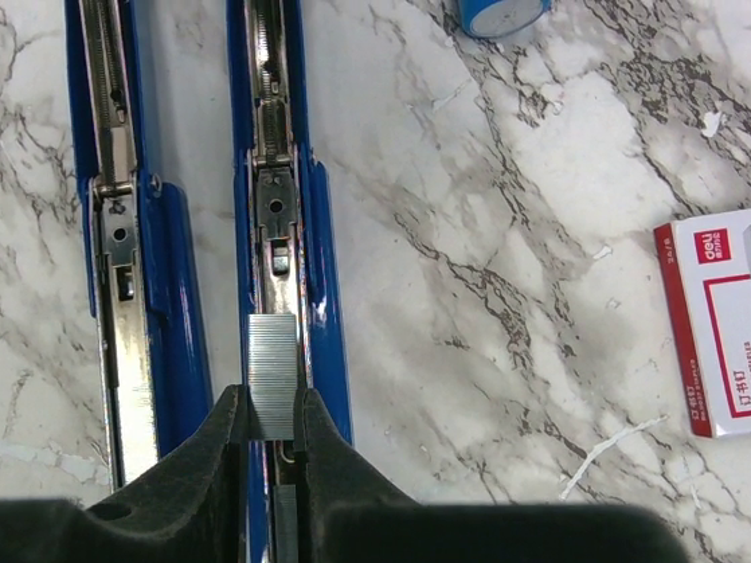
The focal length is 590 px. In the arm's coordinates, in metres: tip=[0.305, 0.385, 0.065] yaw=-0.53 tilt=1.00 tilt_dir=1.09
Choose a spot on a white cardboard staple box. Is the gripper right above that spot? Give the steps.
White cardboard staple box: pixel (736, 262)
Going straight down, the gripper lands at: (278, 399)
Offset right in the picture ≈ 0.138 m
Offset up in the picture ≈ 0.041 m
Picture right, in the arm's axes = (cos(yaw), sin(yaw)) = (cos(-0.53), sin(-0.53)) = (0.863, -0.506)
Picture up, in the arm's axes = (-sin(yaw), cos(yaw)) = (0.506, 0.863)
Move = offset right × picture right + offset up × picture up = 0.138 × (0.863, -0.506) + 0.041 × (0.506, 0.863) = (0.140, -0.034) m
Target = tip + move = (0.305, 0.385) + (0.140, -0.034) = (0.445, 0.351) m
Distance to move = √(0.140² + (-0.034)²) = 0.144 m
Lined up (within 0.02 m)? 0.144 ≥ 0.02, so no
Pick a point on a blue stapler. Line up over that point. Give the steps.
Blue stapler: pixel (135, 208)
Going straight down, the gripper lands at: (278, 399)
Offset right in the picture ≈ -0.047 m
Offset up in the picture ≈ 0.058 m
Picture right, in the arm's axes = (cos(yaw), sin(yaw)) = (cos(-0.53), sin(-0.53)) = (0.863, -0.506)
Picture up, in the arm's axes = (-sin(yaw), cos(yaw)) = (0.506, 0.863)
Move = offset right × picture right + offset up × picture up = -0.047 × (0.863, -0.506) + 0.058 × (0.506, 0.863) = (-0.011, 0.074) m
Target = tip + move = (0.305, 0.385) + (-0.011, 0.074) = (0.294, 0.459) m
Distance to move = √((-0.011)² + 0.074²) = 0.075 m
Lined up to begin with (within 0.02 m)? 0.075 ≥ 0.02, so no
